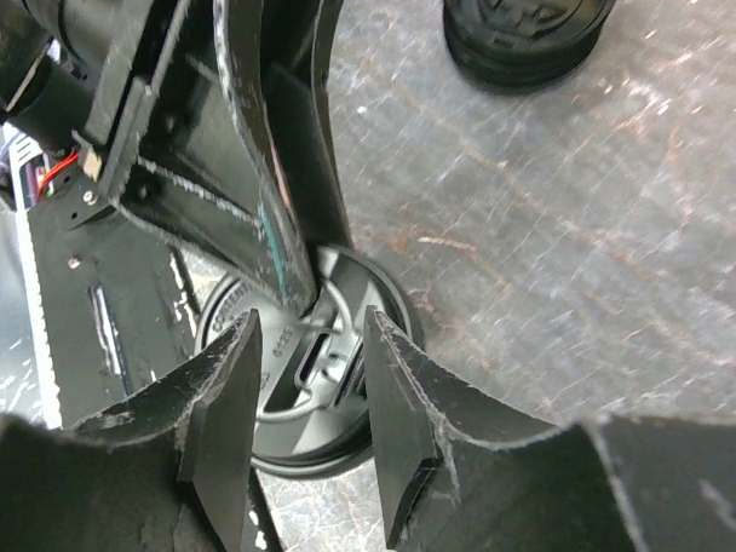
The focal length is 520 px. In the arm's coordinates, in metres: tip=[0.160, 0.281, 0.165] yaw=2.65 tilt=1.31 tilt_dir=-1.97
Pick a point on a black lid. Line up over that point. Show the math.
Black lid: at (524, 18)
Going straight down, the gripper lands at: (348, 352)
Error right in the picture ≈ 0.089 m
Error up in the picture ≈ 0.196 m
Picture right, in the arm's axes = (cos(yaw), sin(yaw)) = (cos(2.65), sin(2.65)) = (-0.882, 0.472)
Picture up, in the arm's axes = (-sin(yaw), cos(yaw)) = (-0.472, -0.882)
Move = error right × picture right + error up × picture up = 0.089 × (-0.882, 0.472) + 0.196 × (-0.472, -0.882) = (-0.171, -0.131) m
Target = tip + move = (0.160, 0.281) + (-0.171, -0.131) = (-0.011, 0.150) m
Distance to move = √((-0.171)² + (-0.131)²) = 0.215 m
Lined up already (within 0.02 m)? 0.215 ≥ 0.02, so no
